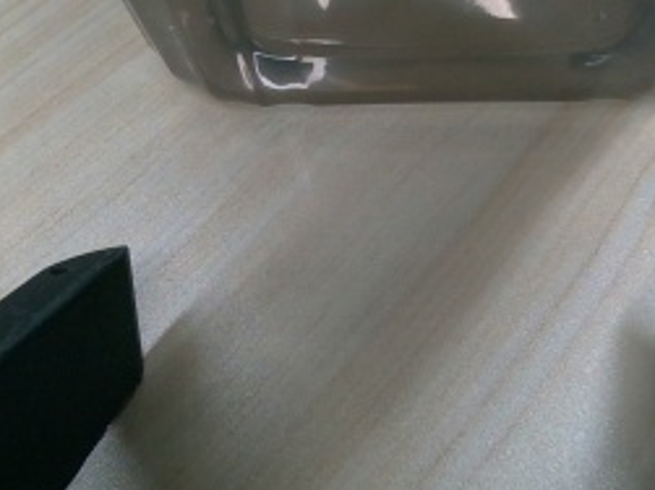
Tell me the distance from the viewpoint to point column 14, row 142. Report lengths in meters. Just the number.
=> 0.122
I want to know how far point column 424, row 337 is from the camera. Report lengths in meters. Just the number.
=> 0.100
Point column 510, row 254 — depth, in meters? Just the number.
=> 0.105
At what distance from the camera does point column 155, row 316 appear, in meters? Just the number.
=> 0.104
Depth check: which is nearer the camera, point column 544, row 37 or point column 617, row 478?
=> point column 617, row 478
